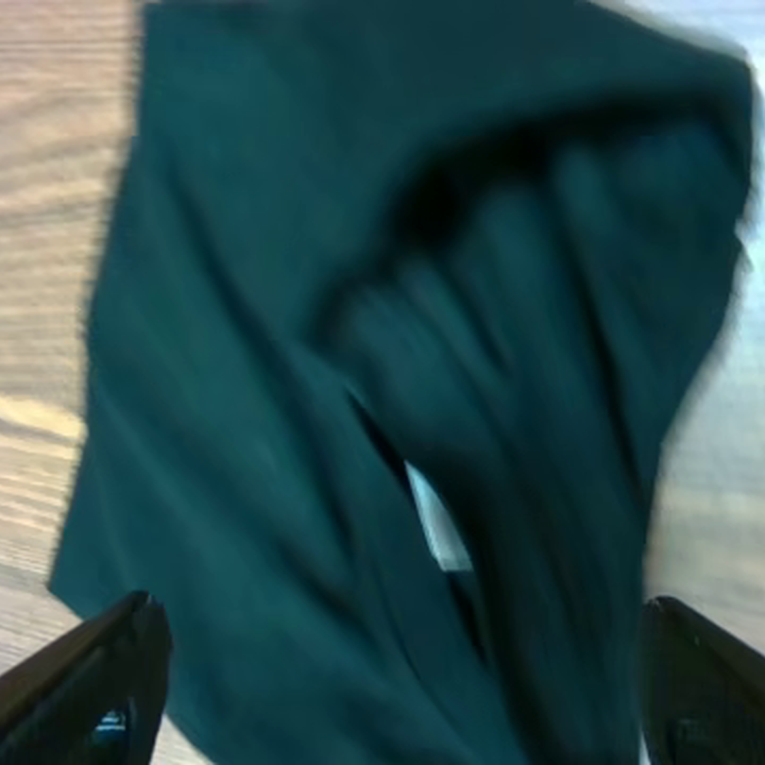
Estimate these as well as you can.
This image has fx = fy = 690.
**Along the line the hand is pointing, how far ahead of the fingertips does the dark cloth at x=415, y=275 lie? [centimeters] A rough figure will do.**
roughly 15 centimeters

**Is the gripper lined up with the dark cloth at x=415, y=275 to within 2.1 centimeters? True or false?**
true

